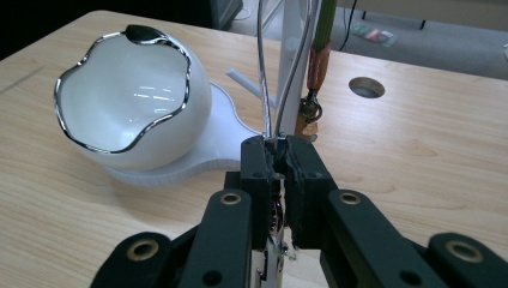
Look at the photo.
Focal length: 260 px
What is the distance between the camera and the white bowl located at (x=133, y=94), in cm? It's 27.9 centimeters away.
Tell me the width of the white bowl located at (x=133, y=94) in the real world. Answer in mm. Best guess: 121 millimeters.
